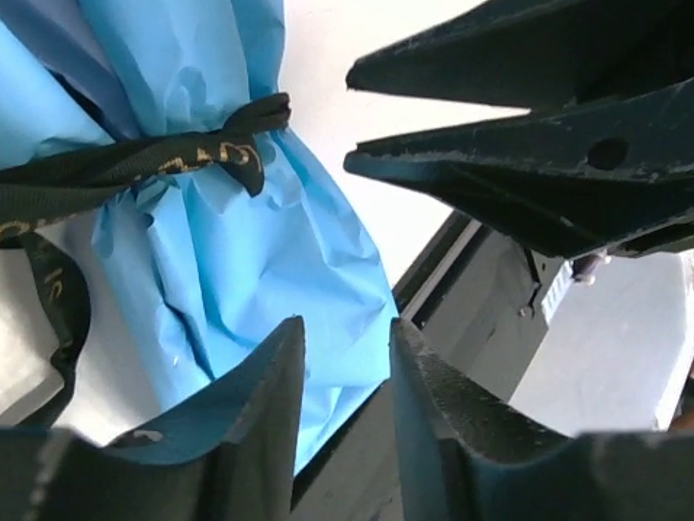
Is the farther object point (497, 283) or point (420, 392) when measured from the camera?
point (497, 283)

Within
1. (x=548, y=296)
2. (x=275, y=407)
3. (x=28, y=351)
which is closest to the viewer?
(x=275, y=407)

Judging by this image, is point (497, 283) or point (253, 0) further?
point (497, 283)

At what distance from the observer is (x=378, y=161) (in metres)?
0.175

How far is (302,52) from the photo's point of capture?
0.848ft

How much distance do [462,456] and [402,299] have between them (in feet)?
0.911

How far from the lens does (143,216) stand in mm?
175

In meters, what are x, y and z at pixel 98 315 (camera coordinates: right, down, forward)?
(-0.089, 0.020, 0.203)

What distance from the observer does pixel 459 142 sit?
0.523ft

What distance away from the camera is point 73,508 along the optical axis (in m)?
0.035

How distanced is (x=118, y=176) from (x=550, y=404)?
17.67 inches

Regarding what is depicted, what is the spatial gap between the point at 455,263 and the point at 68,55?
0.893 ft

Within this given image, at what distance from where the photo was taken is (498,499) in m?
0.047

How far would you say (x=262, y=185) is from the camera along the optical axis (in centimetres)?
19.4

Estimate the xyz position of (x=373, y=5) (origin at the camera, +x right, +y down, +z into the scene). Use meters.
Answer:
(0.014, -0.129, 0.288)

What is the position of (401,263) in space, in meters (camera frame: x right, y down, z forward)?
(0.032, 0.002, 0.330)

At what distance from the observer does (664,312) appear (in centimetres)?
74.9

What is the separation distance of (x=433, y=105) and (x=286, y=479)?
267 millimetres

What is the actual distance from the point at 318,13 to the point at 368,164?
12.0 centimetres

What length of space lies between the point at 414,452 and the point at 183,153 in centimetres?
11.7

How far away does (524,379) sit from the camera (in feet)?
1.504

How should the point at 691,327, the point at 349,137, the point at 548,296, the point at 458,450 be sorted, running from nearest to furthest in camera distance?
the point at 458,450
the point at 349,137
the point at 548,296
the point at 691,327

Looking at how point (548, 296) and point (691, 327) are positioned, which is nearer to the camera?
point (548, 296)
